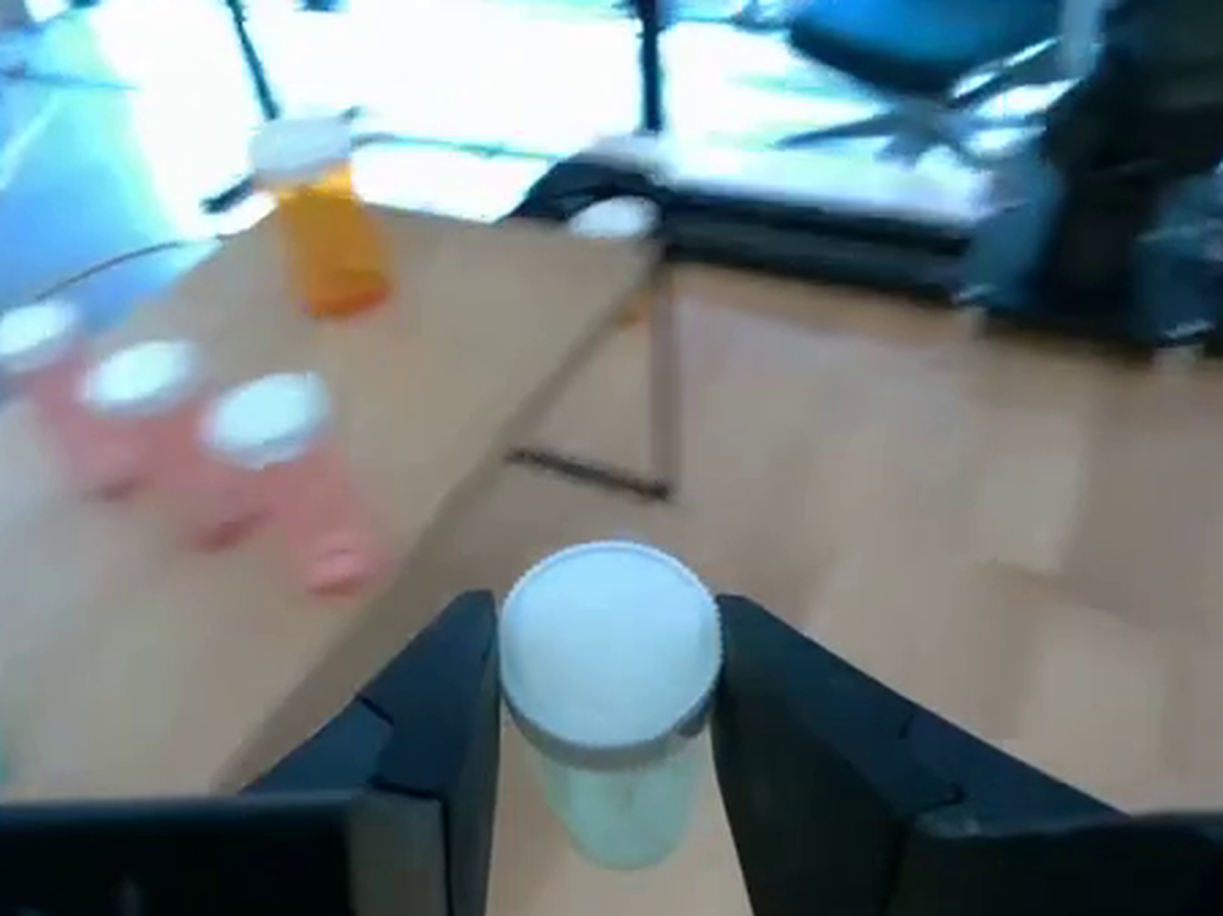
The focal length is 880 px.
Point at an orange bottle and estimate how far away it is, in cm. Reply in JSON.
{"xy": [341, 262], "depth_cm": 33.9}
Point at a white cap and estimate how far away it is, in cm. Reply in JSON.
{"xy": [267, 419], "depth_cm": 21.2}
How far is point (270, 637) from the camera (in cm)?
24.3
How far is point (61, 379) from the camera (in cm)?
25.9
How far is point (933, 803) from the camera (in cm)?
6.1
